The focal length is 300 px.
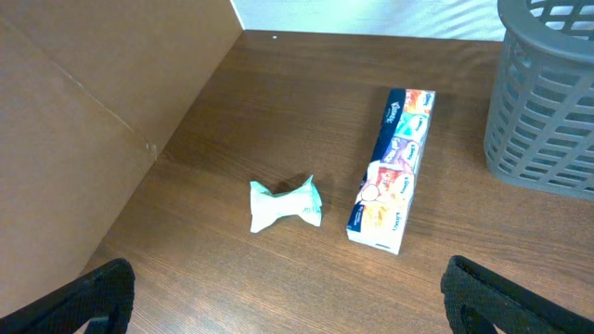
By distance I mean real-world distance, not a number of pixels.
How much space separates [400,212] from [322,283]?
15.3 cm

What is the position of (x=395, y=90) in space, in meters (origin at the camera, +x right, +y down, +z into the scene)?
(0.167, -0.132, 0.513)

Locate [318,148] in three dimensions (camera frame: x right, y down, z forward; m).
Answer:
(0.039, -0.035, 0.561)

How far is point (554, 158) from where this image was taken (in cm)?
33.4

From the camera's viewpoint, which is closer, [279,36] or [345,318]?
[345,318]

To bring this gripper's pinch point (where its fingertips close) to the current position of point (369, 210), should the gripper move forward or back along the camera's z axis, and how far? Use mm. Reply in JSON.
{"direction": "forward", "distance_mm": 321}

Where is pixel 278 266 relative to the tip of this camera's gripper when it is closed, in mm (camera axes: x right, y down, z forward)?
(-29, 120, 375)

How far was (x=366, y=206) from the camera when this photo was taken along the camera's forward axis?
420 millimetres

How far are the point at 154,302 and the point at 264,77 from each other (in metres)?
0.507

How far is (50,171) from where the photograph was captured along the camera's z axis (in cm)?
47.7

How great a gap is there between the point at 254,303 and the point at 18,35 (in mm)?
498

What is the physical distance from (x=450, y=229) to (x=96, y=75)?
2.029ft

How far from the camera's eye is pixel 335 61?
0.668 m

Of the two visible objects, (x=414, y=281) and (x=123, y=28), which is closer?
(x=414, y=281)

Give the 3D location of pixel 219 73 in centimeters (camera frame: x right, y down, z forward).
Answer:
(-19.7, -23.6, 75.4)

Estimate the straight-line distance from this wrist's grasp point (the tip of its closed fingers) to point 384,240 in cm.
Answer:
33.6

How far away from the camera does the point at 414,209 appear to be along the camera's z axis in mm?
459

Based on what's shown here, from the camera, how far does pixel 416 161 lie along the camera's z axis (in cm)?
44.5

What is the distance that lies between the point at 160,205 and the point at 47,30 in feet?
1.081

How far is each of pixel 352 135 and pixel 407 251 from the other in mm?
226

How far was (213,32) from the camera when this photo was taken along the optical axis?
28.58 inches

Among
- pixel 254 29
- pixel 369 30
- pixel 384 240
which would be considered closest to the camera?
pixel 384 240

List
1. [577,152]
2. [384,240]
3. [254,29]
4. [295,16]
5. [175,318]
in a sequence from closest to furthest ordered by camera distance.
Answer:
[577,152] → [384,240] → [175,318] → [295,16] → [254,29]

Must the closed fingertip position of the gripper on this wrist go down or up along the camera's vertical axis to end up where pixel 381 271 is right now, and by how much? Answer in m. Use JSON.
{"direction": "down", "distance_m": 0.113}

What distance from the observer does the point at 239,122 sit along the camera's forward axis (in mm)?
647

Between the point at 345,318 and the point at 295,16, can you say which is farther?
the point at 295,16

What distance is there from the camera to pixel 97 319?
0.080 metres
